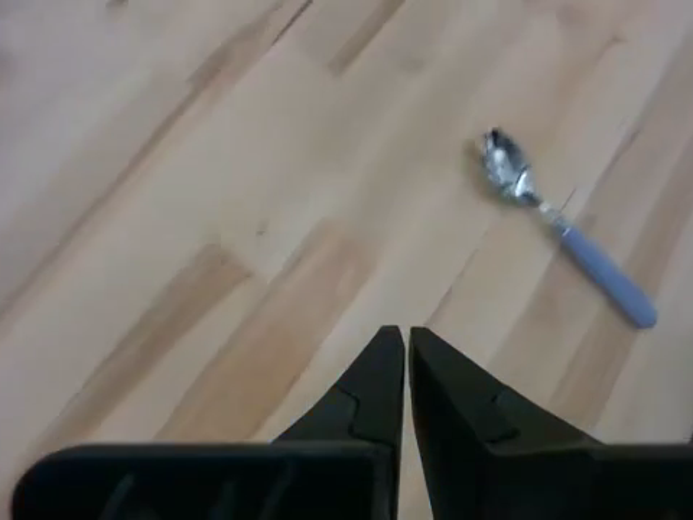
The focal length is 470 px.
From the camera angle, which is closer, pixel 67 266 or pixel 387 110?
pixel 67 266

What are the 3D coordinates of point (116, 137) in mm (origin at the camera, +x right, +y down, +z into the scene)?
(-128, -68, 264)

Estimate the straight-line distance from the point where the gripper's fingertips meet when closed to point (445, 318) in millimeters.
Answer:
178

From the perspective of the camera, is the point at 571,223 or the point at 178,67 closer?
the point at 178,67

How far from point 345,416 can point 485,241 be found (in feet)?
0.811

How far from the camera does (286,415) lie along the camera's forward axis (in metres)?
0.256

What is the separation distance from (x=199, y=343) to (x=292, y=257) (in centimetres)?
6.8

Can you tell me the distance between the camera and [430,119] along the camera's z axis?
300 mm

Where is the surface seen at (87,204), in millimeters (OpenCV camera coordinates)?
(-139, -30, 256)

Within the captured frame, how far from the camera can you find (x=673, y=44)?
1.138ft

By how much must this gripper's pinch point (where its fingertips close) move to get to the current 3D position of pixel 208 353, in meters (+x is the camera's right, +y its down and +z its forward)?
(-0.088, 0.030, 0.145)

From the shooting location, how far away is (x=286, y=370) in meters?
0.260

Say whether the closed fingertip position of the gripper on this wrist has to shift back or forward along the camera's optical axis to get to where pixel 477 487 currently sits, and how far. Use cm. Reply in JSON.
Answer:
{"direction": "back", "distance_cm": 4.8}

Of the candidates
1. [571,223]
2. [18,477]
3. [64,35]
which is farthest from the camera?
[571,223]

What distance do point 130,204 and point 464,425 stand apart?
243 millimetres

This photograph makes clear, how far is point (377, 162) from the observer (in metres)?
0.289

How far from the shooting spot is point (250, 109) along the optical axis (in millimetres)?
280

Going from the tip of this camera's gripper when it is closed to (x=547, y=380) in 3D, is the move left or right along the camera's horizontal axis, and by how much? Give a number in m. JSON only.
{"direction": "right", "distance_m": 0.111}

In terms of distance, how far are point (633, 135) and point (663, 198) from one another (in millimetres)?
50

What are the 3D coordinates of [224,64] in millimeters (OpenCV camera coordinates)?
(-73, -117, 282)

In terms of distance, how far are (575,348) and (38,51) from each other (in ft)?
1.186

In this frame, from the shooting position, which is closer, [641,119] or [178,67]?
[178,67]

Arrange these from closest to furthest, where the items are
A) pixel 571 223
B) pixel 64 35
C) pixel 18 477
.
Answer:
pixel 18 477 → pixel 64 35 → pixel 571 223

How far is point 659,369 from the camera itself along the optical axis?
29.9 centimetres

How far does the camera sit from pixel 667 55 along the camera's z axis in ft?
1.129

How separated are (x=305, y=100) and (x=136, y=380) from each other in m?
0.186

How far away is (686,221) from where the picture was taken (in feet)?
1.055
